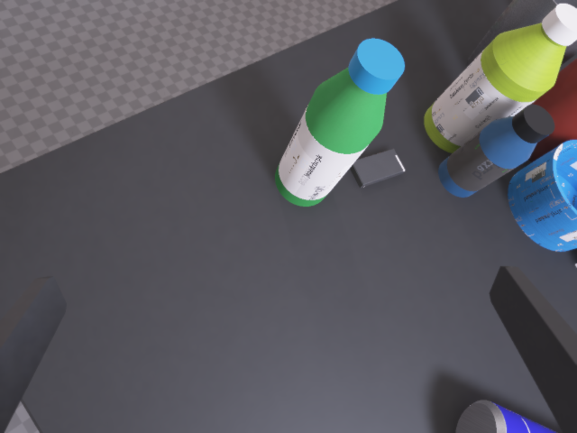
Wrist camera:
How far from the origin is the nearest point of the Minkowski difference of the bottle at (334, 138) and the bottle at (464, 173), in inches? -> approximately 5 inches
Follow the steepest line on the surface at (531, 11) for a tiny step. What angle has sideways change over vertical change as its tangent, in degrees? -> approximately 2 degrees
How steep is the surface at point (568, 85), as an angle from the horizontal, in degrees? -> approximately 90 degrees
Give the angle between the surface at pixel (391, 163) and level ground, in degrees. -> approximately 0 degrees
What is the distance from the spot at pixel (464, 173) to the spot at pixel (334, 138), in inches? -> approximately 7 inches
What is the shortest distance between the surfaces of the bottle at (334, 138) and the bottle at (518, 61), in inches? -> approximately 5 inches
